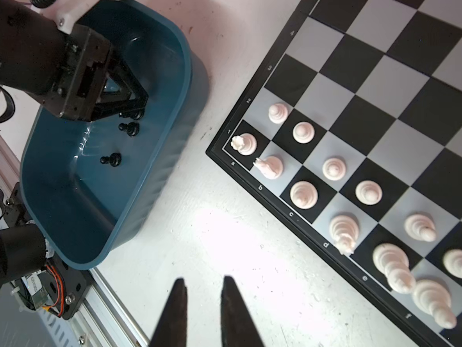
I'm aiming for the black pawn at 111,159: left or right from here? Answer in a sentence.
The lateral correction needed for the black pawn at 111,159 is to the left.
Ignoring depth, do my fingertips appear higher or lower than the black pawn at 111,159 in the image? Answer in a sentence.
The fingertips are lower in the image.
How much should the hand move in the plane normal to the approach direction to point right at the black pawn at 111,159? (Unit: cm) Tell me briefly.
The gripper should go 10.6cm left and 7.5cm down.
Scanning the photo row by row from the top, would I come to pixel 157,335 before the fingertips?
No.
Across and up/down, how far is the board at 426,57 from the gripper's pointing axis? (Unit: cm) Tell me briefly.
The gripper should go 15.8cm right and 5.5cm up.
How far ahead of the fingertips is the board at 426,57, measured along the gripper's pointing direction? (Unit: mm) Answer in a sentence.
Projected onto the approach axis, the distance from the fingertips to the board at 426,57 comes to 123mm.
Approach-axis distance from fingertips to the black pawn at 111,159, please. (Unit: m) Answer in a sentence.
In the pointing direction, the distance still to close between the jaws and the black pawn at 111,159 is 0.216m.
